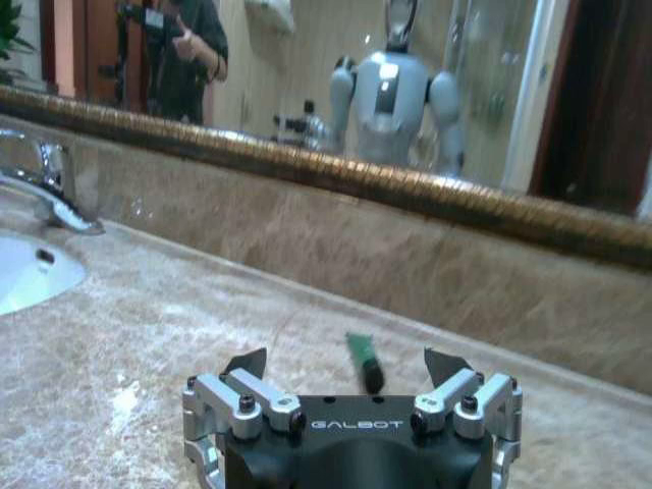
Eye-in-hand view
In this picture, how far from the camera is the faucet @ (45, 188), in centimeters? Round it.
58
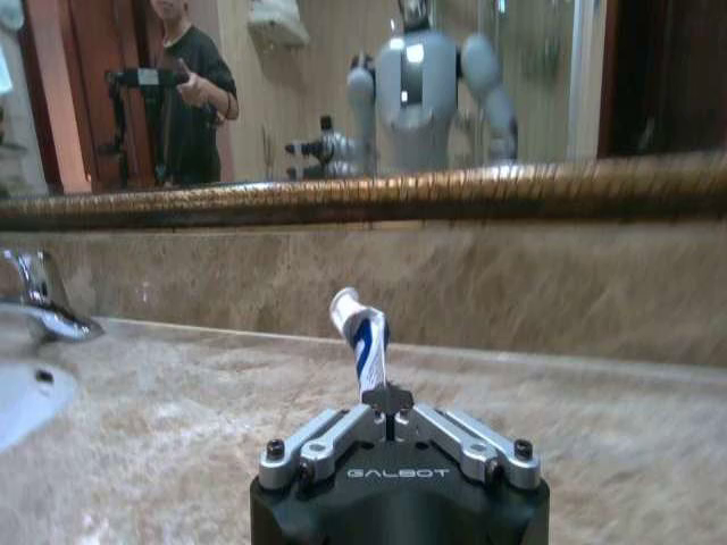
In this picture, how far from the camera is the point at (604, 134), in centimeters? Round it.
127
